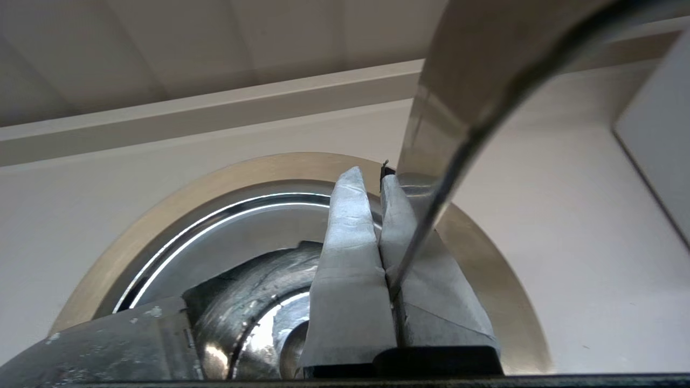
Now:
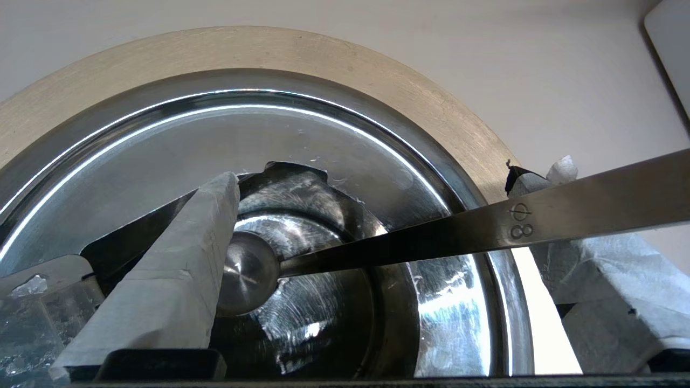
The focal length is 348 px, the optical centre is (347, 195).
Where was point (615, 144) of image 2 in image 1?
[589, 228]
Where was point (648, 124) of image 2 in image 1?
[624, 211]
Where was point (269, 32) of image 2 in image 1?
[308, 155]
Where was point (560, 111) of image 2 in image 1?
[536, 202]
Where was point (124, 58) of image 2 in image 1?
[218, 176]
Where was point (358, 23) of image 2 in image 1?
[372, 145]
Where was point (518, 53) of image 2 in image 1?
[497, 158]
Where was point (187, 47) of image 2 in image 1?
[256, 167]
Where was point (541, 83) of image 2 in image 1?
[518, 180]
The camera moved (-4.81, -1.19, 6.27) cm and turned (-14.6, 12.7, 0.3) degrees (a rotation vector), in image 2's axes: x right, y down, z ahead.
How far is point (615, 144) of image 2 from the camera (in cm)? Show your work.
Same point in image 1: (589, 228)
Lens distortion: small
Without the rotation = (589, 228) rotated by (14.6, -12.7, -0.3) degrees = (490, 139)
Parallax in x = 490 - 615 = -125 px
Pixels from centre = 490 - 347 = 143 px
Depth = (focal length × move right - pixels from centre × move ahead) / parallax = (348 × (-4.81) - 143 × 6.27) / (-125) = (-1673.88 - 896.61) / (-125) = -2570.49 / (-125) = 20.6 cm
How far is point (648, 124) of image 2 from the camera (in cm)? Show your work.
Same point in image 1: (624, 211)
Lens distortion: small
Without the rotation = (624, 211) rotated by (14.6, -12.7, -0.3) degrees = (519, 124)
Parallax in x = 519 - 648 = -129 px
Pixels from centre = 519 - 347 = 172 px
Depth = (focal length × move right - pixels from centre × move ahead) / parallax = (348 × (-4.81) - 172 × 6.27) / (-129) = (-1673.88 - 1078.44) / (-129) = -2752.32 / (-129) = 21.3 cm
